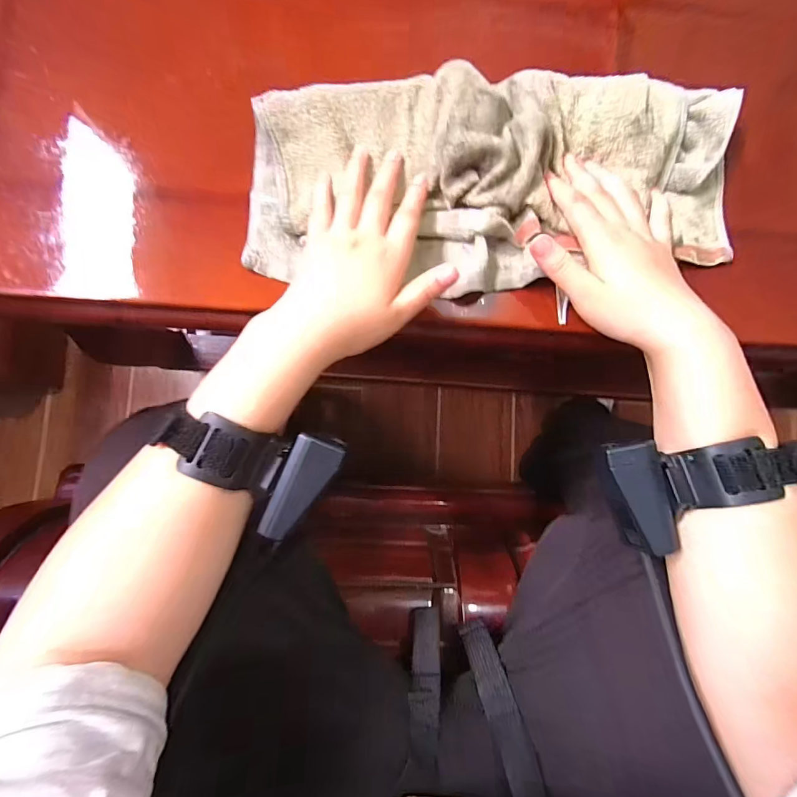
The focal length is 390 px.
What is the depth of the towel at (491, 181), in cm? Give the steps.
Endpoints: (252, 165), (722, 196)
Physical size ≈ 34.1 cm
Apparent size = √((722 - 252)² + (196 - 165)²) = 471 px
Distance from the camera = focal length · physical size / apparent size = 390 · 34.1 / 471 = 28.2 cm
